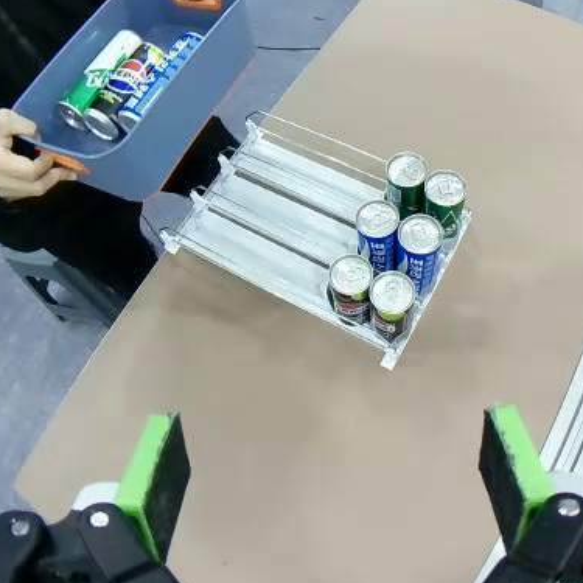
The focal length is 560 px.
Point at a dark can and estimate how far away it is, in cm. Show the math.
Pixel: (392, 289)
Edge pixels: (372, 306), (412, 306)
Apparent span = 412 - 372 = 40 px
Physical span ≈ 4.5 cm
Depth = focal length * physical span / apparent span = 560 * 4.5 / 40 = 63.0 cm
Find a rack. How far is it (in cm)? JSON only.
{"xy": [272, 219], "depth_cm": 81.7}
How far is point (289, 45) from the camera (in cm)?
222.1
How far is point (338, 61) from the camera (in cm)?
95.3
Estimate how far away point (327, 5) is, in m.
2.314
